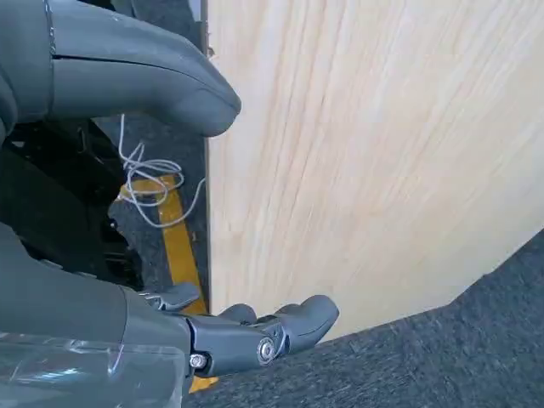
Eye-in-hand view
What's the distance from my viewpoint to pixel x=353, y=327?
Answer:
about 0.791 m
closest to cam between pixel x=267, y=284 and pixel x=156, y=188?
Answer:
pixel x=267, y=284
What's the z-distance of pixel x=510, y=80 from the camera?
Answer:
about 0.335 m
